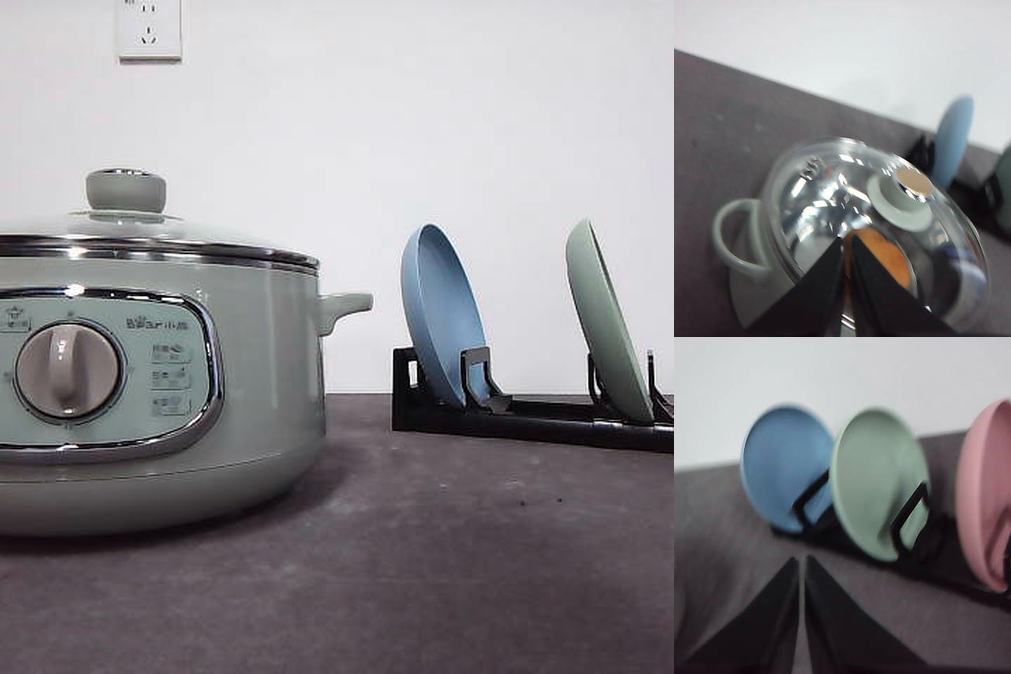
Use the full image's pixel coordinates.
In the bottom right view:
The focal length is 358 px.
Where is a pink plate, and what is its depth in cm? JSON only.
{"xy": [992, 492], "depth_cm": 41.7}
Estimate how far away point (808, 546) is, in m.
0.552
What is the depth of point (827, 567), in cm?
50.7
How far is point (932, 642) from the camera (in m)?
0.378
